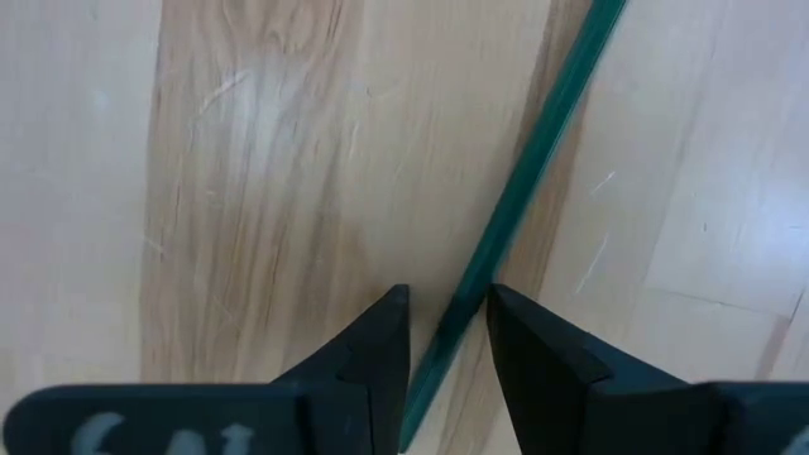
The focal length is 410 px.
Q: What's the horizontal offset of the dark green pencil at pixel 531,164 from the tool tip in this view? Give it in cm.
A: About 1.9 cm right, I think.
